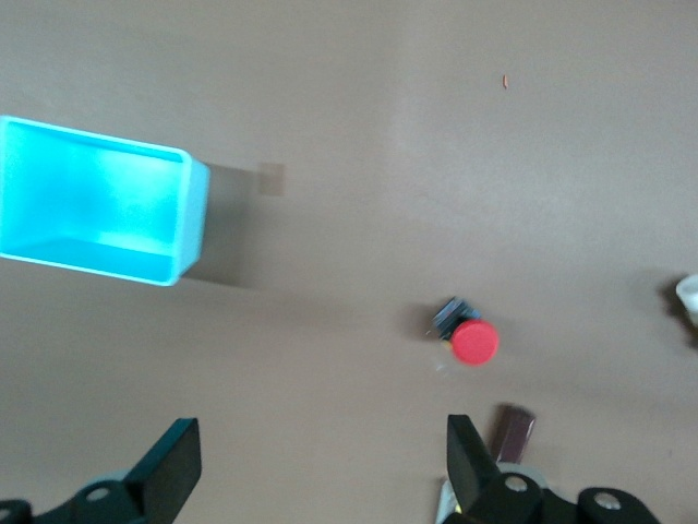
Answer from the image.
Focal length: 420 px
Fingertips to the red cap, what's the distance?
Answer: 22.9 cm.
